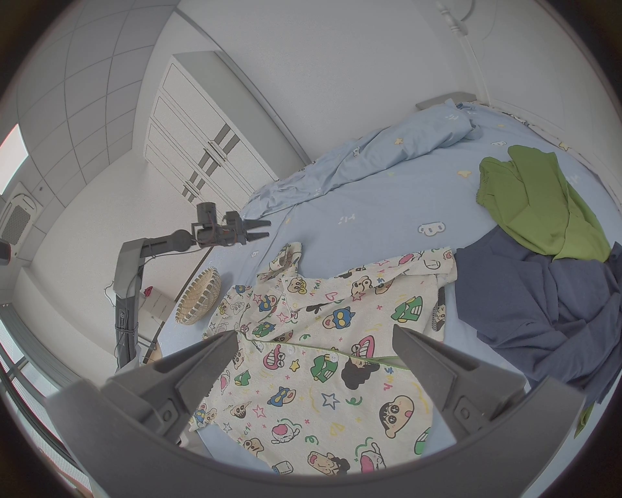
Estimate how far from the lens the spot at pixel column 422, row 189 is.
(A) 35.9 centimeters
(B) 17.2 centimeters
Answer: A
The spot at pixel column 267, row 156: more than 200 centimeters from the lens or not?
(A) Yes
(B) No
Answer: B
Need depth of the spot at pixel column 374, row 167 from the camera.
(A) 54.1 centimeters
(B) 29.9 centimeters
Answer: A
